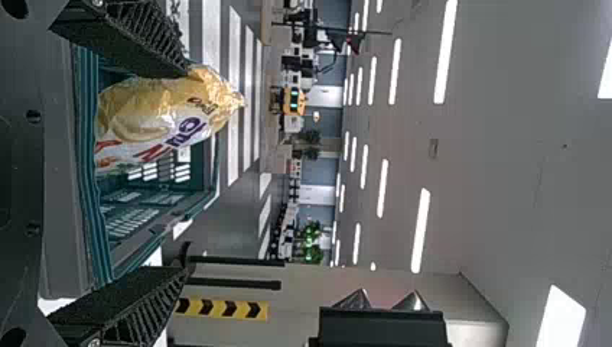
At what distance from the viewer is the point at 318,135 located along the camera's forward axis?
1012.0cm

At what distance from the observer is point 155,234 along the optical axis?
13.01 inches

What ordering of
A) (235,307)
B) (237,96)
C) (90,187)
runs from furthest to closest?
1. (235,307)
2. (237,96)
3. (90,187)

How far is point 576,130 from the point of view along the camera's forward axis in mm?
1918

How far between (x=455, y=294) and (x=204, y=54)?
126.17 inches

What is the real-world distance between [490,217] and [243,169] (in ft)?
11.306

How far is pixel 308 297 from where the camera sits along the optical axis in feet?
8.842

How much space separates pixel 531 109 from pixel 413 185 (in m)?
2.554

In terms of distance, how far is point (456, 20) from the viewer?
11.875ft

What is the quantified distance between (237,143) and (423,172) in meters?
2.672

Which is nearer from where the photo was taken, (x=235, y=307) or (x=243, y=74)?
(x=235, y=307)

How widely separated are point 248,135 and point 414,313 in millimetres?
4106

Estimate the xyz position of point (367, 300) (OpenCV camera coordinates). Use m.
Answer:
(0.383, 0.802, 1.956)

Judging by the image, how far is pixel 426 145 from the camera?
14.287 feet

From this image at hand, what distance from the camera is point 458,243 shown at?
3.289 metres

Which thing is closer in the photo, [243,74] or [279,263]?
[279,263]

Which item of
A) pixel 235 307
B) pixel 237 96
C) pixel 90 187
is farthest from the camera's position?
pixel 235 307

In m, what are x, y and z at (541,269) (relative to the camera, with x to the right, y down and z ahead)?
(1.625, 0.673, 2.137)

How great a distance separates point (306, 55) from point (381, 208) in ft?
17.055

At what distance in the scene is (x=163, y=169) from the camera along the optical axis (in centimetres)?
50.8

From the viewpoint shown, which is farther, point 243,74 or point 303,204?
point 303,204

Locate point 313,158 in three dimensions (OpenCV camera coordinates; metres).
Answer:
(0.251, -0.446, 10.168)

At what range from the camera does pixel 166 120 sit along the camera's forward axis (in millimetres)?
347
